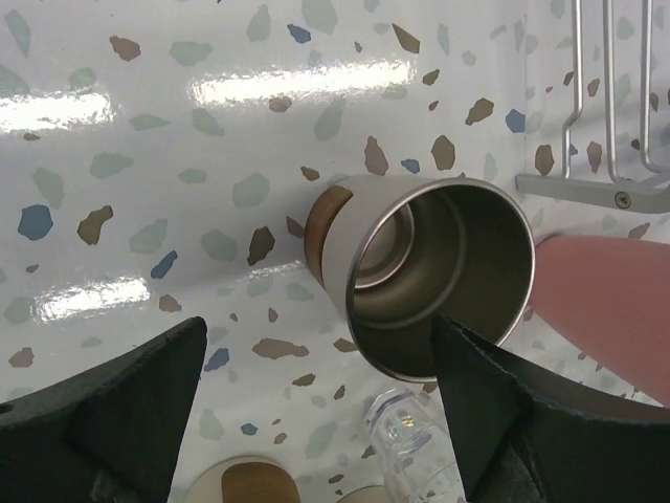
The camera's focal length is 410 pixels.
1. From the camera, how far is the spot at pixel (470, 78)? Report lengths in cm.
21.6
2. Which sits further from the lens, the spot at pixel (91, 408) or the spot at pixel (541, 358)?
spot at pixel (541, 358)
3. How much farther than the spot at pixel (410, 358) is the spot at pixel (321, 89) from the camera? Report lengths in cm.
3.1
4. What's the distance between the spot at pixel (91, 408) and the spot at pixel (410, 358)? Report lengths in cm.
11.4
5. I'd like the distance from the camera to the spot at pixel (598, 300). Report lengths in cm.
20.5
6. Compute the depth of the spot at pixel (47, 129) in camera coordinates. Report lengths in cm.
16.3
